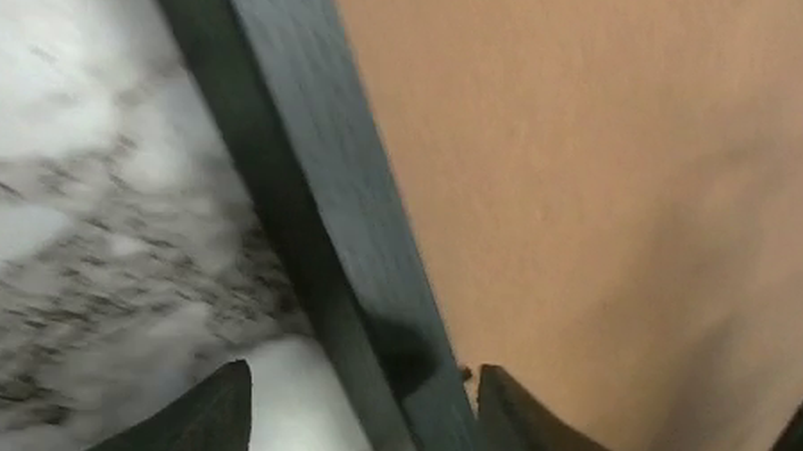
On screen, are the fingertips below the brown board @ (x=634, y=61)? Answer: Yes
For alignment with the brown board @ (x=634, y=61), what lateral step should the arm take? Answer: 78 mm to the right
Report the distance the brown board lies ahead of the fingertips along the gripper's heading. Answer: Roughly 103 mm
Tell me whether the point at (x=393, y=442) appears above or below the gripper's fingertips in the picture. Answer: Below
